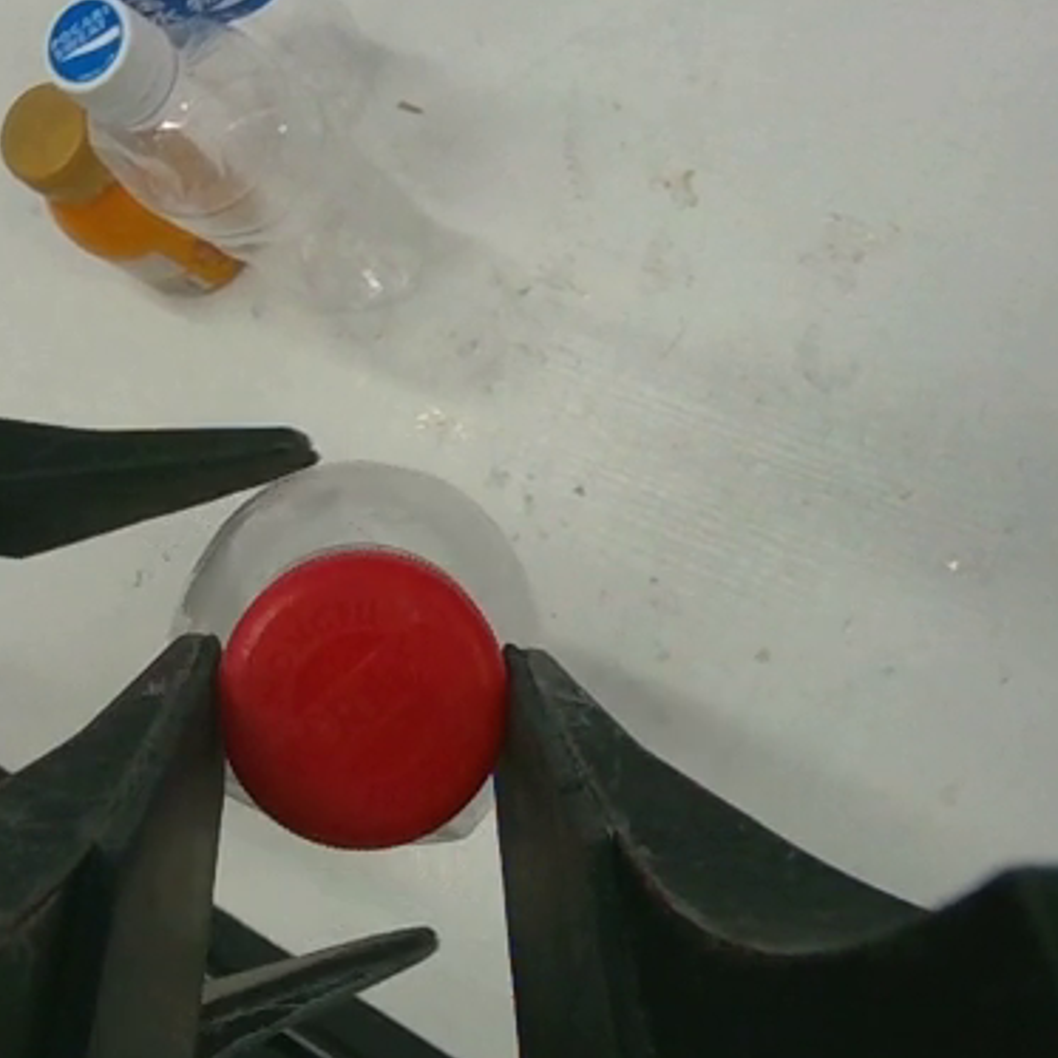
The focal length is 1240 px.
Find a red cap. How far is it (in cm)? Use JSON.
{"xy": [361, 687], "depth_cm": 13.2}
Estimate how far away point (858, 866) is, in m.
0.440
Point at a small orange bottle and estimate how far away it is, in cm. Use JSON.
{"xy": [43, 137], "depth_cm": 45.8}
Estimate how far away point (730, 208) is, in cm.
48.4
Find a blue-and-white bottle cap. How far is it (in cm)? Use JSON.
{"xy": [112, 58], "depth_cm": 34.1}
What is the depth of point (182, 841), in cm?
11.0
